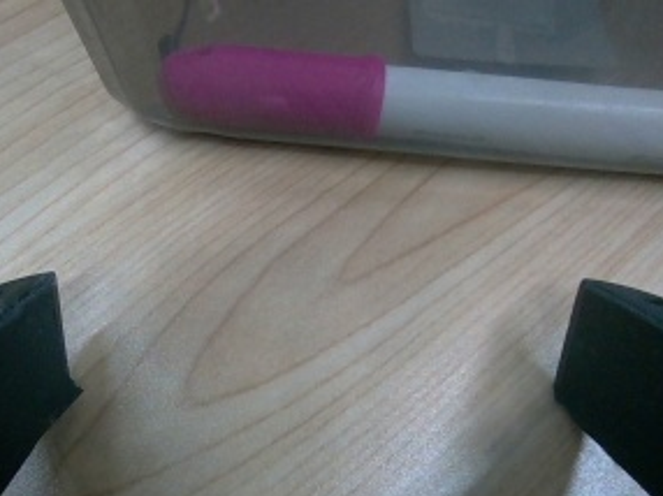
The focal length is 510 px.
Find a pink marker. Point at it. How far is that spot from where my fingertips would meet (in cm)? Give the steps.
Where the fingertips would meet: pixel (307, 311), depth ~ 11.4 cm
Pink marker: pixel (235, 86), depth ~ 10.5 cm
Forward = object depth - fingertip depth = 10.5 - 11.4 = -0.9 cm
Right of the fingertips ~ -1.6 cm
Down from the fingertips ~ -4.8 cm
Straight-line distance = sqrt(forward**2 + right**2 + down**2) = sqrt((-0.9)**2 + (-1.6)**2 + (-4.8)**2) = 5.1 cm
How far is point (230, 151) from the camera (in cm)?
12.1
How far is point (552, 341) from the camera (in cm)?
10.3
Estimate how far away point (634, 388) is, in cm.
7.3
